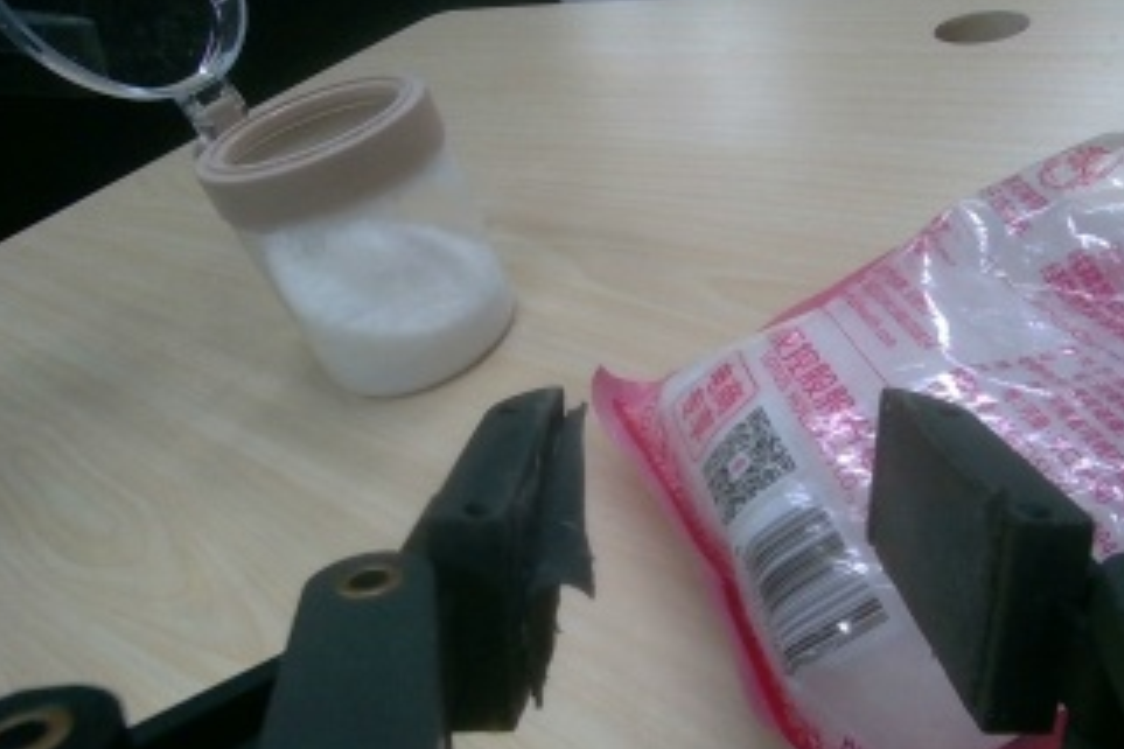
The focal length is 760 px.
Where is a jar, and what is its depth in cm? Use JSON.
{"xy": [334, 183], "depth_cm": 23.0}
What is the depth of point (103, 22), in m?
0.24
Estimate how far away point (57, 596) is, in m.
0.25
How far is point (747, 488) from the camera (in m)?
0.16
